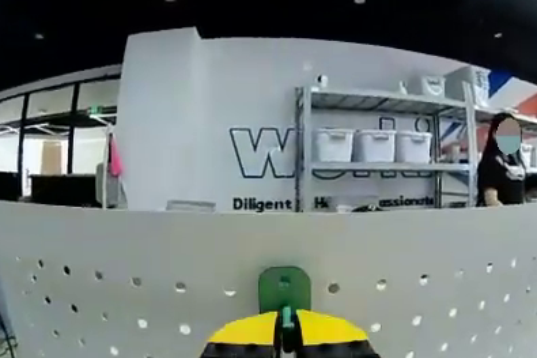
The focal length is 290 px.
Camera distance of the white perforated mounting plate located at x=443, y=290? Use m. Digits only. 0.138
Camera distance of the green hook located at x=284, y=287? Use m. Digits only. 0.126
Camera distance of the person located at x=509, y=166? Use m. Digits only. 1.295
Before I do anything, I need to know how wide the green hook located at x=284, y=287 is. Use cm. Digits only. 2.5
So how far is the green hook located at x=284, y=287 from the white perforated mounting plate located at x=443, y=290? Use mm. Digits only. 93
